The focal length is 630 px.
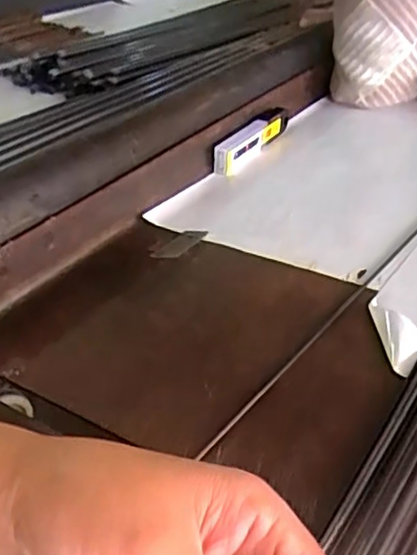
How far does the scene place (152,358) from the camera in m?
0.377

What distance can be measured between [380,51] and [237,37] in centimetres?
29.8

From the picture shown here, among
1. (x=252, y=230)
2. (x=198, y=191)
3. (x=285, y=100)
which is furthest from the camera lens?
(x=285, y=100)

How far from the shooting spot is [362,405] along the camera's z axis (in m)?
0.335

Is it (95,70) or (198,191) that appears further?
(95,70)

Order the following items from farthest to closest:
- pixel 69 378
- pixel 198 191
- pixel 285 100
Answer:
pixel 285 100 → pixel 198 191 → pixel 69 378

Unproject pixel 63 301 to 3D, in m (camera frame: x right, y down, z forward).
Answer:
(-0.094, 0.016, 0.412)

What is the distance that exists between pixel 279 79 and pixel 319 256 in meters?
0.272

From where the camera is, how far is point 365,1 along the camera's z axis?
610 millimetres

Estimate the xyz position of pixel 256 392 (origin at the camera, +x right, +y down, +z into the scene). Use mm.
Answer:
(27, 64, 345)

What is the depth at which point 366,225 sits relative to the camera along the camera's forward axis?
48.0 centimetres

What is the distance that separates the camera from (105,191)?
1.542ft

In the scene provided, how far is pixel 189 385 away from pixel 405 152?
34.8cm

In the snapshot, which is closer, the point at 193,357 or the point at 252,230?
the point at 193,357

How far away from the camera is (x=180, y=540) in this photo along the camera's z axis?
0.183 m

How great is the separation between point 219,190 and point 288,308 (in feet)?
0.564

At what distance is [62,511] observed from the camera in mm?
190

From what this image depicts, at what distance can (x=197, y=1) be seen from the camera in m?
1.240

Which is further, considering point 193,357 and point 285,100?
point 285,100

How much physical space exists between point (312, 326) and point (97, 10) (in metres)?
0.874

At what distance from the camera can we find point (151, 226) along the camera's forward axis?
0.494 metres

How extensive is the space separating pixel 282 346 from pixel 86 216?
17.9cm

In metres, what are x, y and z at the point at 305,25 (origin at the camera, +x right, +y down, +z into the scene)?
(0.111, -0.286, 0.744)
